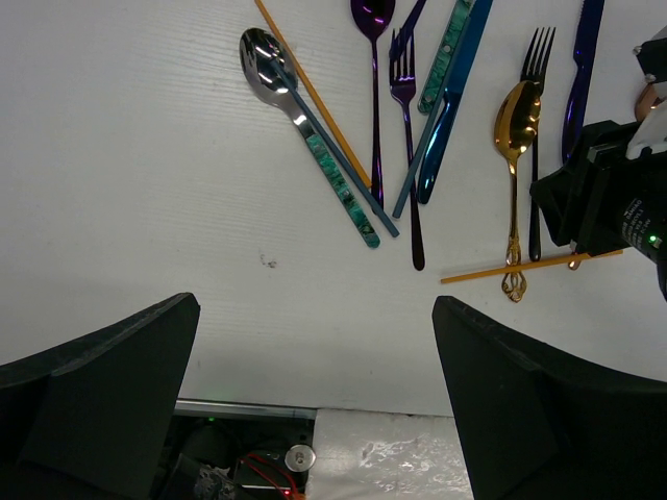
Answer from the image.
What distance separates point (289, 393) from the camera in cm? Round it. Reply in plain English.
I'd say 39 cm.
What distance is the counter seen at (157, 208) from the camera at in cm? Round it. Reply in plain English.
The depth is 36 cm.
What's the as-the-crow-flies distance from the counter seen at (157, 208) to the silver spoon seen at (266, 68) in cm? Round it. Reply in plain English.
My estimate is 15 cm.
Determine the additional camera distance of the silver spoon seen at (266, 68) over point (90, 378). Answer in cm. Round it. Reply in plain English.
By about 24 cm.
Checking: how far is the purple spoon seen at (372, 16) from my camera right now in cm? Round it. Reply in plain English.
Maybe 34 cm.
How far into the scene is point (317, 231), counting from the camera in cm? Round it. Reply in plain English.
Estimated at 37 cm.
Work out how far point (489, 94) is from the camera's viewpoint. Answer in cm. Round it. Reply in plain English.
About 37 cm from the camera.
